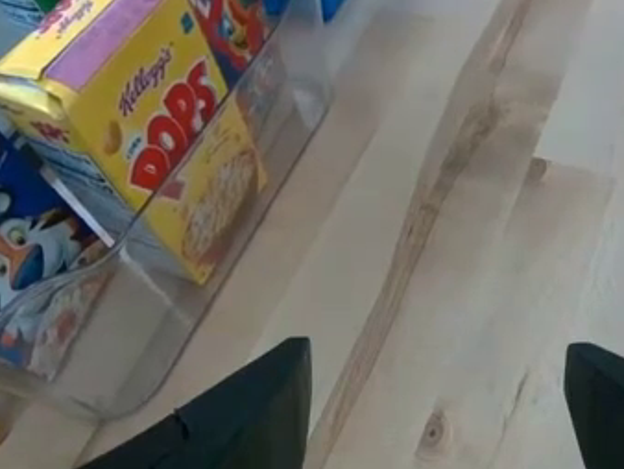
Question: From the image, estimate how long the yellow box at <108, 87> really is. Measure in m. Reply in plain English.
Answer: 0.122 m, roughly.

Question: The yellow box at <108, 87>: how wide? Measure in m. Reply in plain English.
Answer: I'd estimate 0.078 m.

